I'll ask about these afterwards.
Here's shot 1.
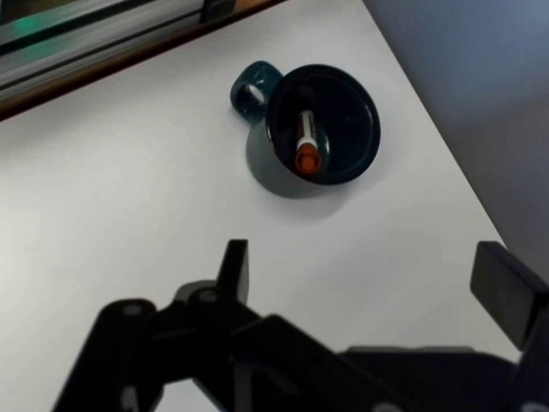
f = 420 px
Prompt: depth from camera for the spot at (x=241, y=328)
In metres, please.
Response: Approx. 0.094 meters

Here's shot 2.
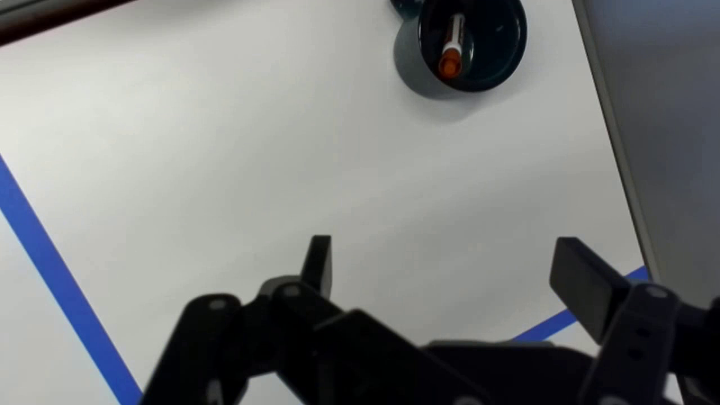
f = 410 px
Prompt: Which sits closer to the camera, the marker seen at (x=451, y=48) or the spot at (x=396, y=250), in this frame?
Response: The marker seen at (x=451, y=48)

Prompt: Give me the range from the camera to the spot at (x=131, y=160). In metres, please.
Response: Approx. 0.396 meters

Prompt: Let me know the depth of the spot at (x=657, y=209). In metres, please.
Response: Approx. 0.527 meters

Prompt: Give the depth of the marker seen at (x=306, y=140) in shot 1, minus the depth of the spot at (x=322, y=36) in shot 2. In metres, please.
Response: -0.081 meters

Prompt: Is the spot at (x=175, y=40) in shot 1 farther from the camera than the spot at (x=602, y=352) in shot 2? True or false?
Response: True

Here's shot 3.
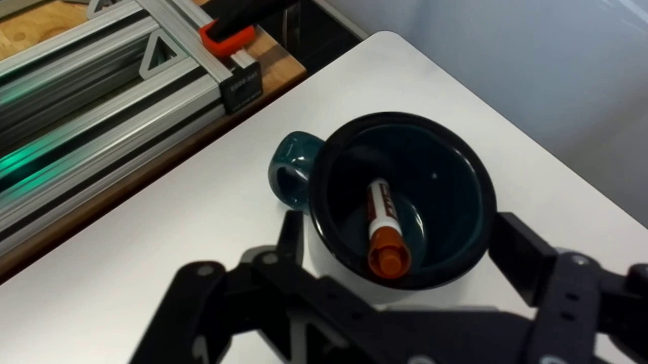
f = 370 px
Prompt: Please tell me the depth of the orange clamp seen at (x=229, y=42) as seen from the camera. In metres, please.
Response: Approx. 0.285 meters

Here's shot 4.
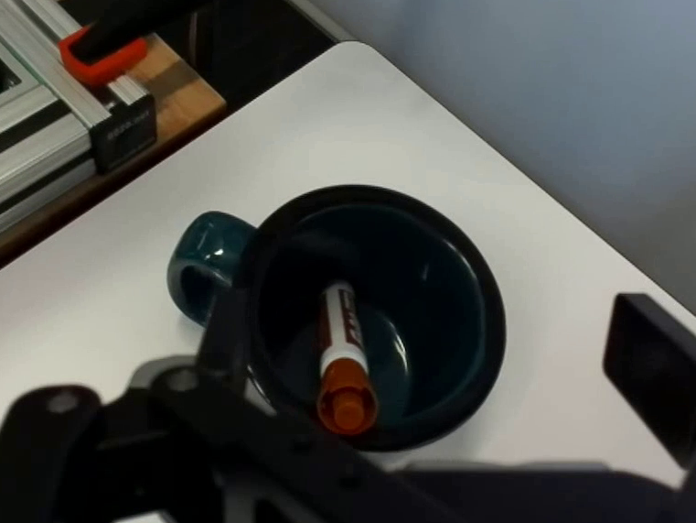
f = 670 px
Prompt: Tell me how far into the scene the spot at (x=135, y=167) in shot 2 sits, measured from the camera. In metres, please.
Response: Approx. 0.397 meters

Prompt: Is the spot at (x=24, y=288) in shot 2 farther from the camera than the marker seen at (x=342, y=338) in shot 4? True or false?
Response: True

